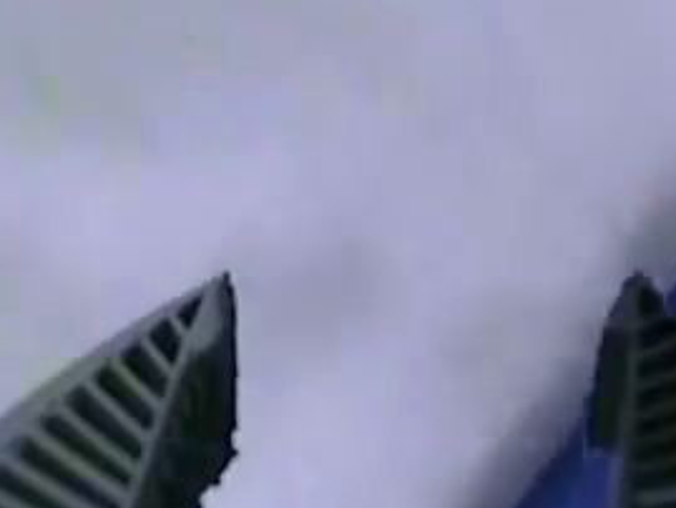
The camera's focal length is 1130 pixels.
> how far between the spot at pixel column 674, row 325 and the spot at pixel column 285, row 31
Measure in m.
0.056 meters
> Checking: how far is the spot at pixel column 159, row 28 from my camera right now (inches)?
5.2 inches
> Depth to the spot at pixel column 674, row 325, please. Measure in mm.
114 millimeters
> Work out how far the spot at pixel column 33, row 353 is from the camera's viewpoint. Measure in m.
0.141 meters
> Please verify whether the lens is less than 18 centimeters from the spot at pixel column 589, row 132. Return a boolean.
true
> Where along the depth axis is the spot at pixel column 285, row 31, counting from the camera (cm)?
13.5 centimeters
